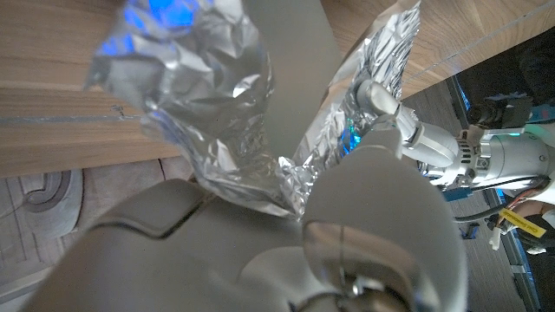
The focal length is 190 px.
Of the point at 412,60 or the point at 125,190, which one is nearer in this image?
the point at 412,60

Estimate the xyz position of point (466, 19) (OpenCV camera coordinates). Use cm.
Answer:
(28.4, -20.4, 29.6)

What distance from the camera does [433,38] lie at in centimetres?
32.2

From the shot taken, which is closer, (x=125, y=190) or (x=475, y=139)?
(x=475, y=139)

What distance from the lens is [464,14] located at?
0.924 ft

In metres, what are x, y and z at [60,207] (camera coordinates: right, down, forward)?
(-0.489, 0.092, 0.426)

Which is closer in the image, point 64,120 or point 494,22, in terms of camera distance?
point 64,120

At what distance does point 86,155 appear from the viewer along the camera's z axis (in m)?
0.387

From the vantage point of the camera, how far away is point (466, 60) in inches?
18.32

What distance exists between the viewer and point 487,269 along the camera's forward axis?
170.8 centimetres

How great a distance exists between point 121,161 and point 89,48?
0.387m

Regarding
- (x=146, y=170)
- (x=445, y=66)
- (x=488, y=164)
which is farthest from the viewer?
(x=146, y=170)

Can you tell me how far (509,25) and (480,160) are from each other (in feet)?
1.141

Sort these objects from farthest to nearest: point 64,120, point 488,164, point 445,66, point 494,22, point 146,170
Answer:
point 146,170 → point 445,66 → point 494,22 → point 64,120 → point 488,164

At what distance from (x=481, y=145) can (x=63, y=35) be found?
0.394 meters

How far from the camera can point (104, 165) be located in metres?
0.468

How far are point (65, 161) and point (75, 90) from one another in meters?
0.275

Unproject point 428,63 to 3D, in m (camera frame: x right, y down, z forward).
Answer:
(0.324, -0.201, 0.422)

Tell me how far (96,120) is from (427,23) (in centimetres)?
49.9

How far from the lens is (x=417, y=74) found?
46.5 centimetres

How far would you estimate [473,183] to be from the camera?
0.673 feet

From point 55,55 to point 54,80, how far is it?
4.0 centimetres

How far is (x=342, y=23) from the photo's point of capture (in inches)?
9.11
